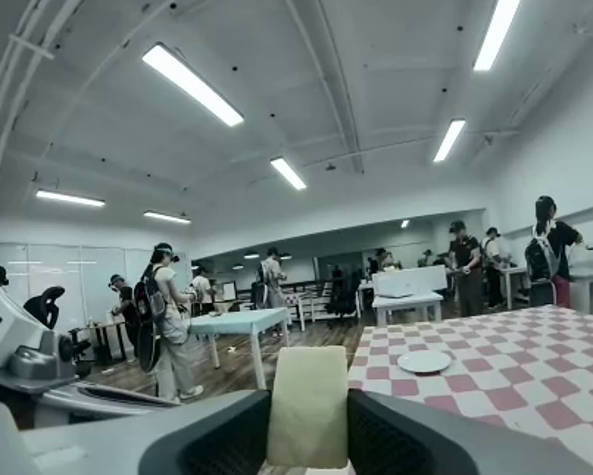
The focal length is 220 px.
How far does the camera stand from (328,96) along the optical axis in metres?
2.907

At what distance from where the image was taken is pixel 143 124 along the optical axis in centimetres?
295.6

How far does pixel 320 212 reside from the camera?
5313 millimetres

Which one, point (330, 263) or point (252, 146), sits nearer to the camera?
point (252, 146)

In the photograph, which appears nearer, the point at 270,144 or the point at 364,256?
the point at 270,144

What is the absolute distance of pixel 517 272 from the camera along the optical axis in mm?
3001

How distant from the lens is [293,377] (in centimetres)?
9.0

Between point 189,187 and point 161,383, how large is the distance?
14.910 ft

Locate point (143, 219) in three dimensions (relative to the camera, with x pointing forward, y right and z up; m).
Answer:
(5.235, -3.906, 0.587)

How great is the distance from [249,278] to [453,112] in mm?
6018

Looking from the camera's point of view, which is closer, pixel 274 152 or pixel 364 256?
pixel 274 152

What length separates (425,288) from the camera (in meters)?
1.919

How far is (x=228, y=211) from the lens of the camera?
240.24 inches

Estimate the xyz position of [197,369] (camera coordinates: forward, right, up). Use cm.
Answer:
(259.3, -140.9, -176.8)

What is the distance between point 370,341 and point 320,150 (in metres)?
4.251

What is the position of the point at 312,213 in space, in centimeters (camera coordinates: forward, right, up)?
(536.6, 38.2, 56.8)

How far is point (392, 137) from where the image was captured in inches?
155.22

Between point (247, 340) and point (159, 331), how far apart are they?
2527mm

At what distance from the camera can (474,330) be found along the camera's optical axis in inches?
26.10

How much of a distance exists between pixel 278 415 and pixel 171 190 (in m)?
5.922

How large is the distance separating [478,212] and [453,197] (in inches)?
36.01

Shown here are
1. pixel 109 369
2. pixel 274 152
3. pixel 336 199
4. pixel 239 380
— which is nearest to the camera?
pixel 239 380

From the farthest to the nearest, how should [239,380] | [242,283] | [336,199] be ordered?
[242,283]
[336,199]
[239,380]
